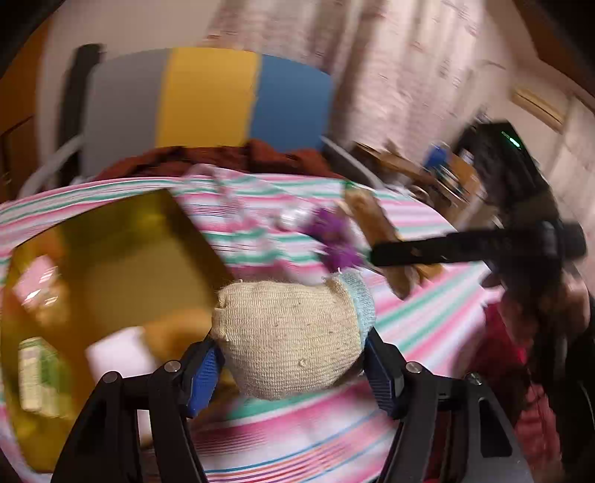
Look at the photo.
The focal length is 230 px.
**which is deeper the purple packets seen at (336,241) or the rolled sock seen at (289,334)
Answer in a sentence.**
Of the two, the purple packets seen at (336,241) and the rolled sock seen at (289,334), the farther is the purple packets.

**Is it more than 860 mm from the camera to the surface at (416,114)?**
yes

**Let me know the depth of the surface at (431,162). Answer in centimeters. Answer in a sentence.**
From the viewpoint of this photo, the surface at (431,162) is 159.5 cm away.

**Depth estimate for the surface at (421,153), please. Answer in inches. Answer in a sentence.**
From the lens, the surface at (421,153) is about 57.6 in away.

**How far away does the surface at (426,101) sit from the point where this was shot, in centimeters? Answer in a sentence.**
Seen from the camera, the surface at (426,101) lies at a depth of 108.8 cm.

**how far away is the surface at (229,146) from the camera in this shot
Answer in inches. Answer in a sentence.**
From the lens, the surface at (229,146) is about 31.8 in away.

